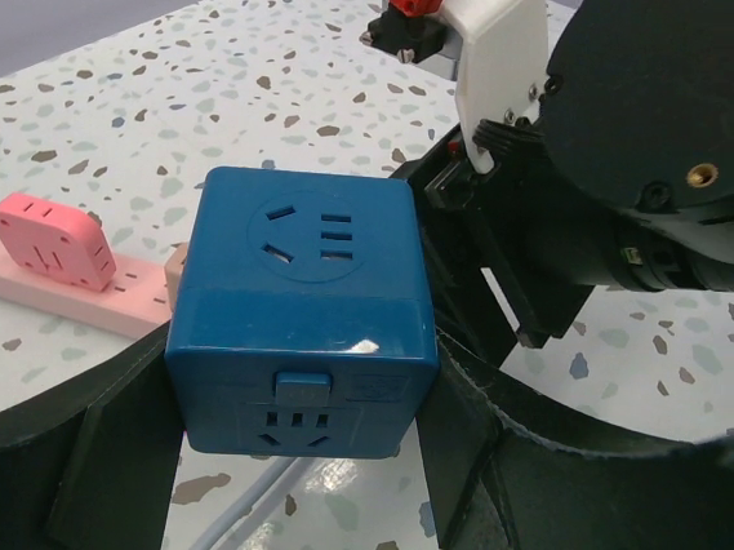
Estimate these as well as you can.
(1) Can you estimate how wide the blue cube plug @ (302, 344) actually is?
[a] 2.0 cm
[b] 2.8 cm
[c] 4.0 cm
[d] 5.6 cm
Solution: [d]
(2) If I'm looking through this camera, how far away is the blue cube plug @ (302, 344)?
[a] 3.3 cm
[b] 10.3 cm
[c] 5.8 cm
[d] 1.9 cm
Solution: [b]
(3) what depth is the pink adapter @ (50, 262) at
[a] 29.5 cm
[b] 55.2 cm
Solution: [a]
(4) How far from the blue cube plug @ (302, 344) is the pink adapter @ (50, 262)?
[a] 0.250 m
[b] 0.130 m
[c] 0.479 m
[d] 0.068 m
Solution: [a]
